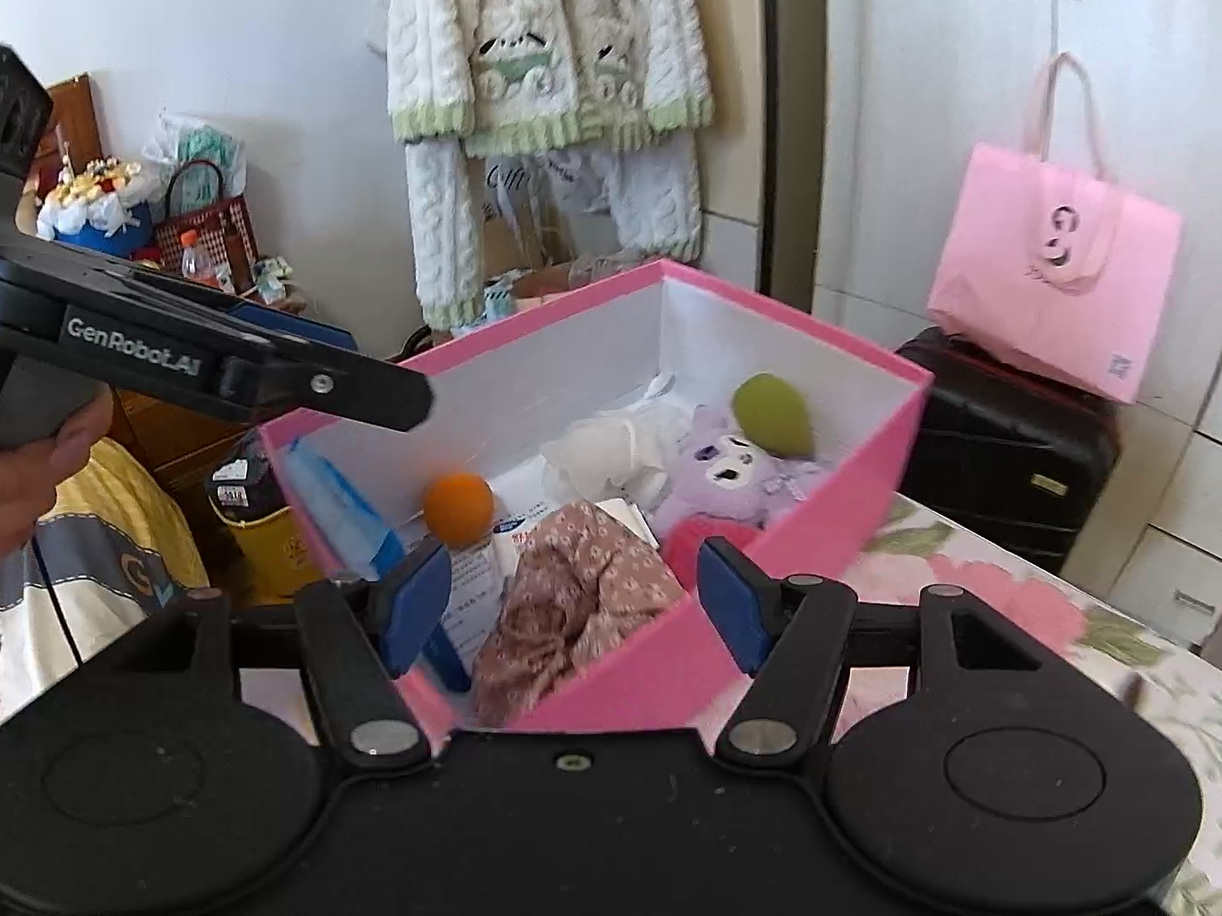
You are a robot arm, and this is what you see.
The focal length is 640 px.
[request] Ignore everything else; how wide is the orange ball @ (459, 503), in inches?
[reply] 1.6 in wide.
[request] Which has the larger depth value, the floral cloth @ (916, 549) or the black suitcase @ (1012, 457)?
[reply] It would be the black suitcase.
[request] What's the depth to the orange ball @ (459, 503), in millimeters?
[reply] The orange ball @ (459, 503) sits about 358 mm away.
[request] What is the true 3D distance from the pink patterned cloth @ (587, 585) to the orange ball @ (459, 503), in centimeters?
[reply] Close to 10.3 cm.
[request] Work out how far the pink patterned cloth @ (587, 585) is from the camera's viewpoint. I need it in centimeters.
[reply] Somewhere near 29.0 cm.
